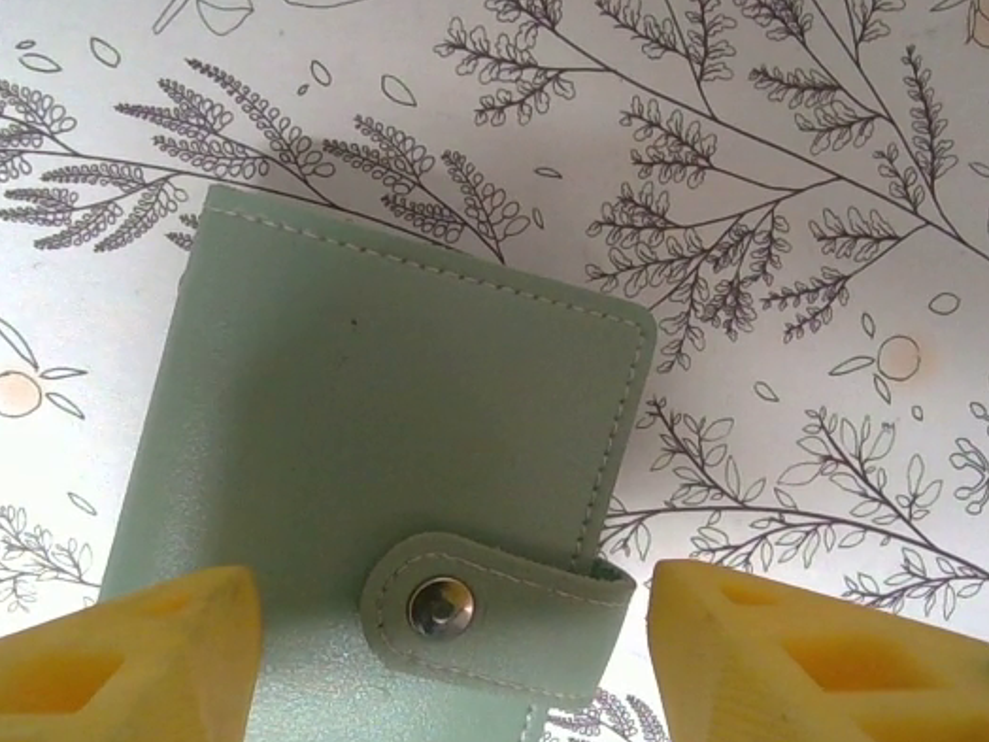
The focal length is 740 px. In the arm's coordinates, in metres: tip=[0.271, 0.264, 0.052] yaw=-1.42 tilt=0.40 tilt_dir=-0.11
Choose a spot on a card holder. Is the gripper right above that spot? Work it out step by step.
Card holder: at (387, 412)
Going straight down, the gripper lands at: (455, 594)
Error right in the picture ≈ -0.008 m
Error up in the picture ≈ 0.023 m
Picture right, in the arm's axes = (cos(yaw), sin(yaw)) = (cos(-1.42), sin(-1.42)) = (0.150, -0.989)
Picture up, in the arm's axes = (-sin(yaw), cos(yaw)) = (0.989, 0.150)
Move = error right × picture right + error up × picture up = -0.008 × (0.150, -0.989) + 0.023 × (0.989, 0.150) = (0.022, 0.011) m
New position = tip + move = (0.271, 0.264) + (0.022, 0.011) = (0.293, 0.275) m
Distance to move = √(0.022² + 0.011²) = 0.025 m
Lined up (within 0.02 m)? 0.025 ≥ 0.02, so no
